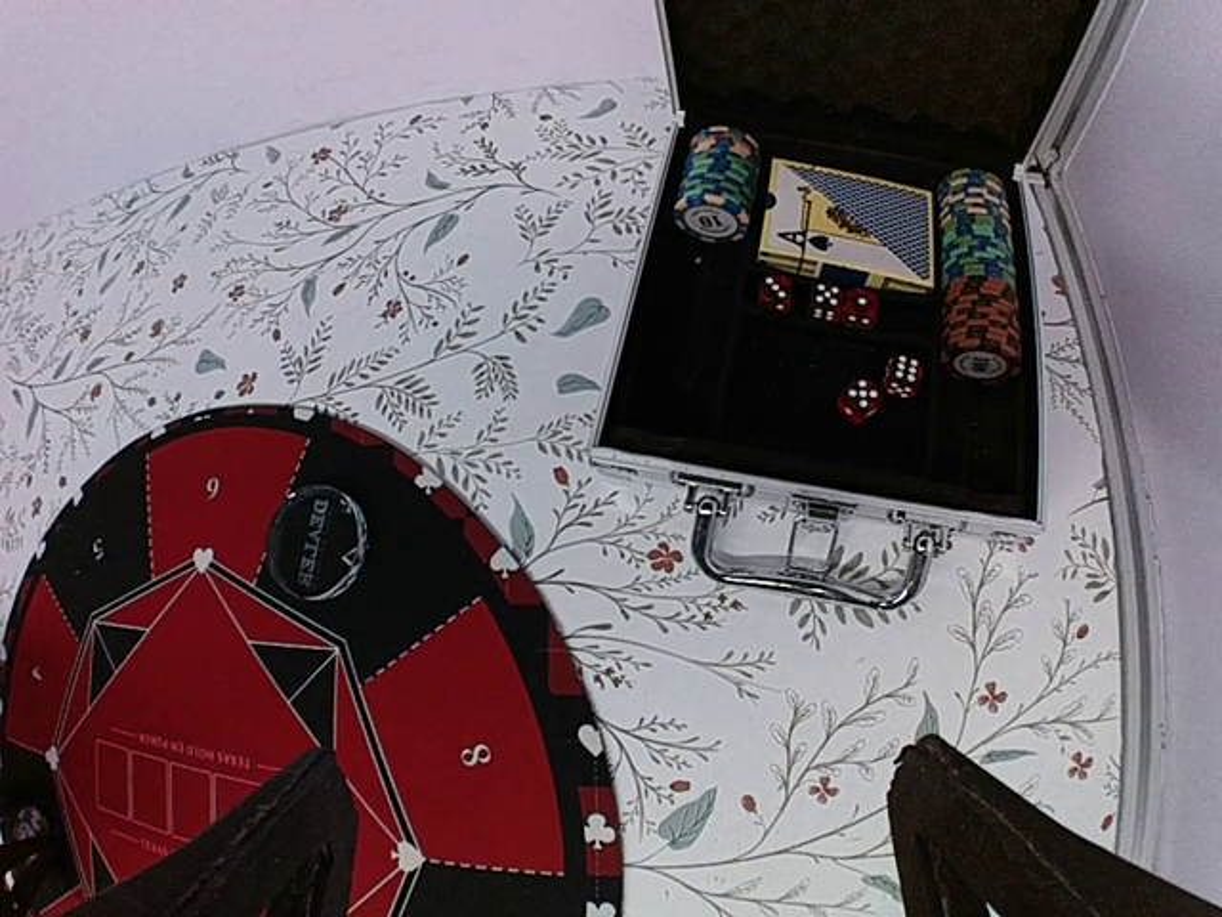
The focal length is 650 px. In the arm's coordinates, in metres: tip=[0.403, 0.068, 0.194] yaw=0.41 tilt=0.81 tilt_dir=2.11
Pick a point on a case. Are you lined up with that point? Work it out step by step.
Case: pixel (718, 405)
Spot straight below the gripper: (682, 723)
Gap right in the image ≈ 0.024 m
Gap up in the image ≈ 0.136 m
Image right, in the arm's axes = (cos(yaw), sin(yaw)) = (cos(0.41), sin(0.41)) = (0.917, 0.399)
Image up, in the arm's axes = (-sin(yaw), cos(yaw)) = (-0.399, 0.917)
Move = gap right · image right + gap up · image up = 0.024 · (0.917, 0.399) + 0.136 · (-0.399, 0.917) = (-0.032, 0.134) m
Goal = tip + move = (0.403, 0.068) + (-0.032, 0.134) = (0.371, 0.202) m
Distance to move = √((-0.032)² + 0.134²) = 0.138 m
Lined up (within 0.02 m)? 0.138 ≥ 0.02, so no
